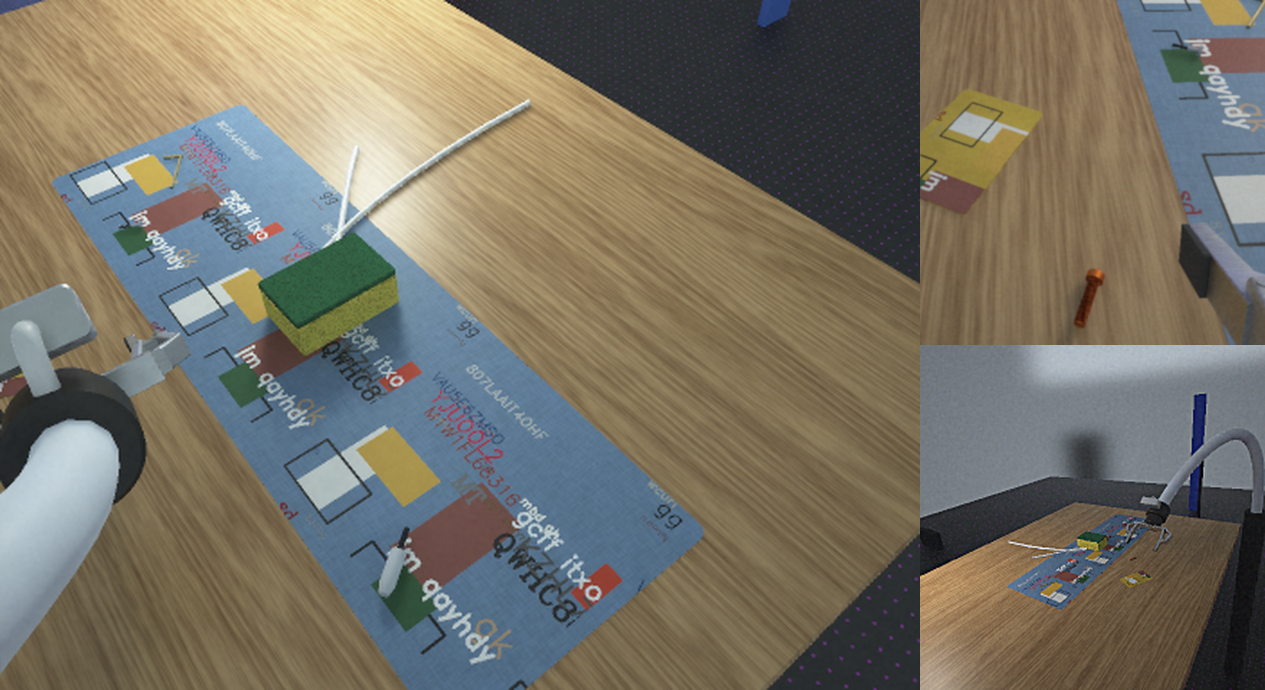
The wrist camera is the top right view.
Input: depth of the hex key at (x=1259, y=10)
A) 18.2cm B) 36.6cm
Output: B) 36.6cm
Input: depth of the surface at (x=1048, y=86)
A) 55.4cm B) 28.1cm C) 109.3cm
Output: B) 28.1cm
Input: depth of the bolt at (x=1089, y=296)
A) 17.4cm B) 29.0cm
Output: A) 17.4cm
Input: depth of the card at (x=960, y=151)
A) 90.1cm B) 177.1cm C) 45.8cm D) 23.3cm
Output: D) 23.3cm
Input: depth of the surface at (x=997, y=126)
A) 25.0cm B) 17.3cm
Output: A) 25.0cm
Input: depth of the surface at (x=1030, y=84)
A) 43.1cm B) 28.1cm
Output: B) 28.1cm
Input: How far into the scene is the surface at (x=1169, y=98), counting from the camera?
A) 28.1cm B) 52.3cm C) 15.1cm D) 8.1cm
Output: A) 28.1cm
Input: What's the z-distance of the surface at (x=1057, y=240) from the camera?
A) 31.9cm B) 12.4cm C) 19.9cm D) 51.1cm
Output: C) 19.9cm
